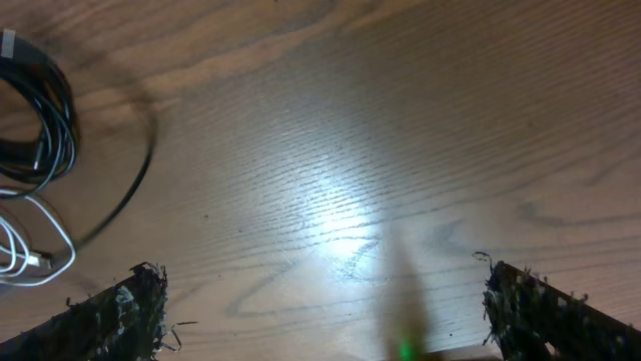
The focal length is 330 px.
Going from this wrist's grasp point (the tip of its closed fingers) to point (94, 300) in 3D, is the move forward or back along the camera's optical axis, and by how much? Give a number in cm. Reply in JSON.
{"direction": "back", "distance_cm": 2.3}

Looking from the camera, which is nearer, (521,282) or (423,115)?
(521,282)

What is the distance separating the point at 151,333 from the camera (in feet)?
0.293

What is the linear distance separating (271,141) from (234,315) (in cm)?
21.3

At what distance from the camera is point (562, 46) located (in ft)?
0.729

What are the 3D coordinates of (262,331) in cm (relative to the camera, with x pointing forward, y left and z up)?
(37.1, 6.3, -17.4)

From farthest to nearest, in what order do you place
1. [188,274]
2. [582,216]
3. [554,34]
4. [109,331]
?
[188,274], [582,216], [554,34], [109,331]

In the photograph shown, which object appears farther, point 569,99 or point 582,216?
point 582,216

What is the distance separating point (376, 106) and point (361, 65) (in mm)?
33

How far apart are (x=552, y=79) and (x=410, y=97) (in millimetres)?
101

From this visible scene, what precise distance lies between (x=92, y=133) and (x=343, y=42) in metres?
0.227

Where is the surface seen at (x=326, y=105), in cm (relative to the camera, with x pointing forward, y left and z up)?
(25.4, -0.7, 5.7)

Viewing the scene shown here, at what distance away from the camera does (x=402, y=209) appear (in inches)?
11.32

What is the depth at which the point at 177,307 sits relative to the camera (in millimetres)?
365

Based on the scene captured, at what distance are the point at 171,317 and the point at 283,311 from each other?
0.134 meters

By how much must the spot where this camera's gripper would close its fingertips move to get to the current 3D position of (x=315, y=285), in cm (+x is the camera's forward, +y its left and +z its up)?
(24.0, 0.1, -7.4)

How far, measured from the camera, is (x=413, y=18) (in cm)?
22.3

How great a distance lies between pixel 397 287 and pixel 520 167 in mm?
159

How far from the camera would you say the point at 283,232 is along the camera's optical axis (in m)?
0.309

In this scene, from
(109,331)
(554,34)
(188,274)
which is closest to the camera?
(109,331)

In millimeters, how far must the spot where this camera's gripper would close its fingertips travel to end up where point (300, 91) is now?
187

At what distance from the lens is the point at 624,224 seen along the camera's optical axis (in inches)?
10.85

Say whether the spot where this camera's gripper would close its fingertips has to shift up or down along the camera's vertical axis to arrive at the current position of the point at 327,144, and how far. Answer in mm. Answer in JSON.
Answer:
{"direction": "up", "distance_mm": 63}

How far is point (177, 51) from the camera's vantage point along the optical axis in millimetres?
245

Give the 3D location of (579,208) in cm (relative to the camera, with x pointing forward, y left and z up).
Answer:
(27.3, -22.2, -2.5)

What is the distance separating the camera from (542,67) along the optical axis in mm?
229

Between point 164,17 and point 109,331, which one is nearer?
point 109,331
